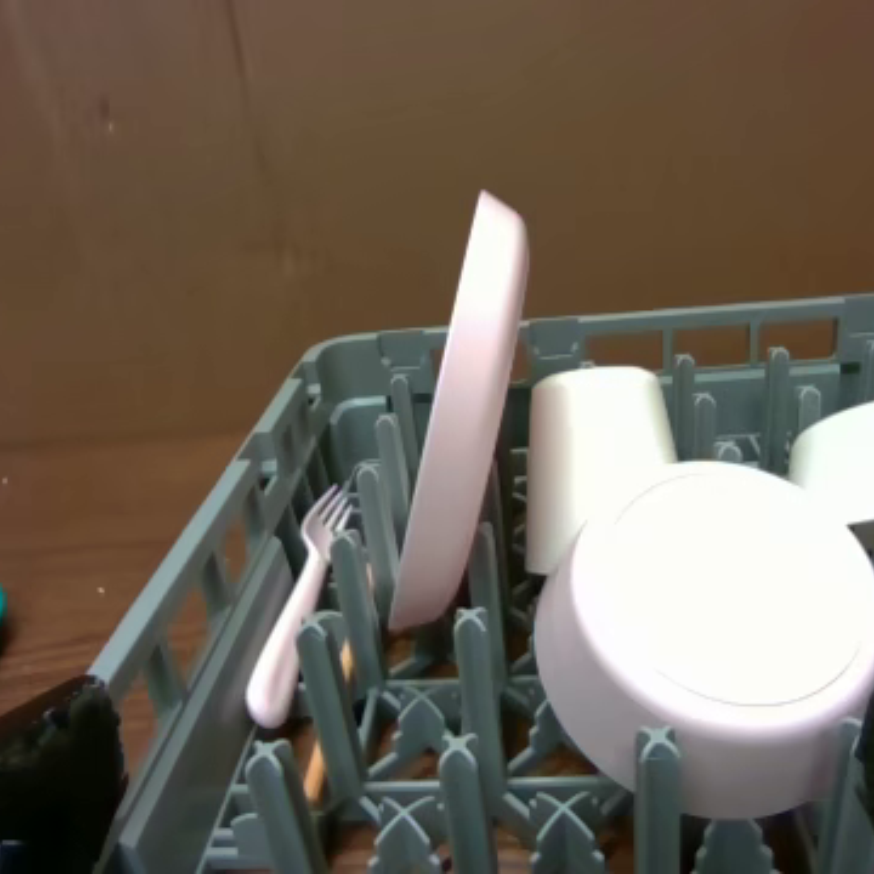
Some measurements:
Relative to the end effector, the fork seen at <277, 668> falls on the left.
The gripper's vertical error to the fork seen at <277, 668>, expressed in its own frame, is 15 cm down.
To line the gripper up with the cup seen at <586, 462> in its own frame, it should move 4 cm to the right and 7 cm down.
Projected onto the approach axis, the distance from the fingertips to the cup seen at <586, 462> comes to 21 cm.
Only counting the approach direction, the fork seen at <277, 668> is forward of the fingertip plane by 18 cm.
